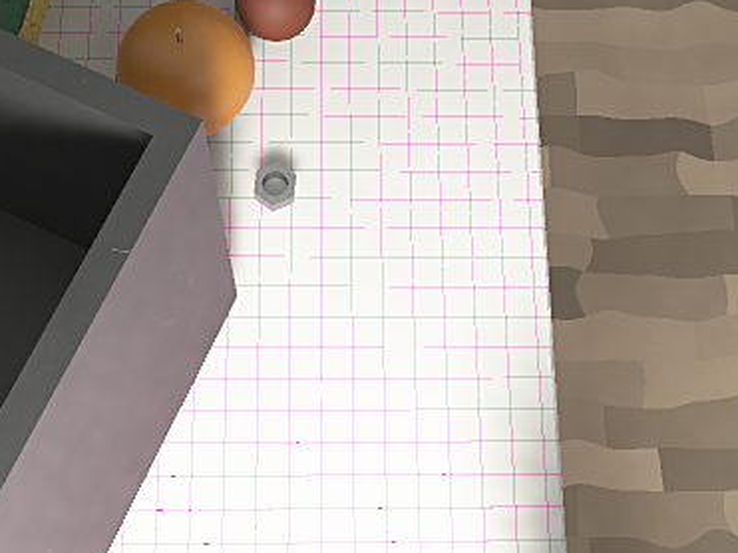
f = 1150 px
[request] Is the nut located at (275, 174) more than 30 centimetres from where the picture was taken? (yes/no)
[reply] Yes.
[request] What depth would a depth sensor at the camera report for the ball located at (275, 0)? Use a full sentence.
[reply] The depth of the ball located at (275, 0) is 54.0 centimetres.
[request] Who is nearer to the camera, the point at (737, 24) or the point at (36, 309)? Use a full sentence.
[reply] Comparing the point at (737, 24) and the point at (36, 309), the smaller distance from the camera belongs to the point at (36, 309).
